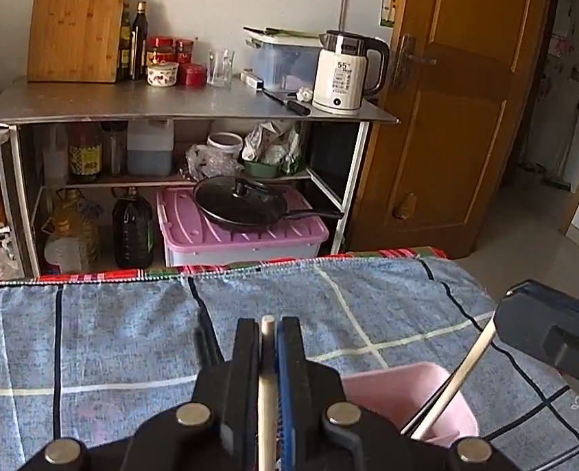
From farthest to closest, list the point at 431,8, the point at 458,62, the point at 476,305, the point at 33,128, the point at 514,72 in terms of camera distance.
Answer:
the point at 514,72 > the point at 458,62 > the point at 431,8 > the point at 33,128 > the point at 476,305

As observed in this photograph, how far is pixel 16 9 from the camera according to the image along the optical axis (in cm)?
101.6

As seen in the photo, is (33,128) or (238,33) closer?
(33,128)

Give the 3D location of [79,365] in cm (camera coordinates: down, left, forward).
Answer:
(12.7, 20.0, 35.7)

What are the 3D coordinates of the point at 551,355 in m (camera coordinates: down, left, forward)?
(0.036, -0.078, 0.105)

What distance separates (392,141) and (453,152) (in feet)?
1.102

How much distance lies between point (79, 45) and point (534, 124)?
10.966ft

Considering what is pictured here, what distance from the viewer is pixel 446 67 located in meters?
1.358

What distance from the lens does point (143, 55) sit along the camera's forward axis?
1.240 m

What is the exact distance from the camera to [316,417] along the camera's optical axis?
0.269 ft

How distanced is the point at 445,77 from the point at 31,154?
1.417 m

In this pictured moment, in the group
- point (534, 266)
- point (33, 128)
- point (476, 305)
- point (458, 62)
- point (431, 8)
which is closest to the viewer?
point (476, 305)

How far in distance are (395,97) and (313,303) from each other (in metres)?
1.068

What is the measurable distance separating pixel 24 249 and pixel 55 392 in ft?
2.927

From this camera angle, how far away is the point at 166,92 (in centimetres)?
118.1

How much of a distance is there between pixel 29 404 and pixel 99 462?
327 mm

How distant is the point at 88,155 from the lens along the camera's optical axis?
1.256m

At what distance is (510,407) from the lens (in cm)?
39.5

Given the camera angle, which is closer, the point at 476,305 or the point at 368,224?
the point at 476,305

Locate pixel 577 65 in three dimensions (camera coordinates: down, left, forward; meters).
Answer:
(-1.478, -2.609, 2.911)

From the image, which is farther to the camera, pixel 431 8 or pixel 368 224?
pixel 368 224

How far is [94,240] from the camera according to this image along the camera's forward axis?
141.3 cm

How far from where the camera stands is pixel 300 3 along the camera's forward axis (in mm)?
1390
